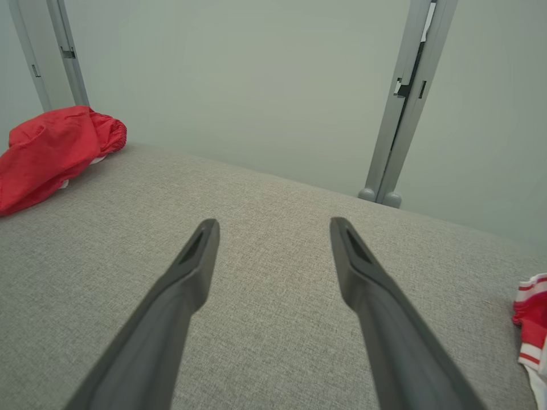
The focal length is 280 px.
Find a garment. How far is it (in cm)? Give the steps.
Location: (57, 141)
Opposite edges: (22, 123), (63, 183)
Size in the image = √((63 - 22)² + (183 - 123)²) = 73 px
Actual size ≈ 9.3 cm
Depth = focal length × actual size / size in the image = 280 × 9.3 / 73 = 35.7 cm
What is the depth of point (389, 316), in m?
0.069
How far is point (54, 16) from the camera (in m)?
0.758
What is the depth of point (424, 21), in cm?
49.5
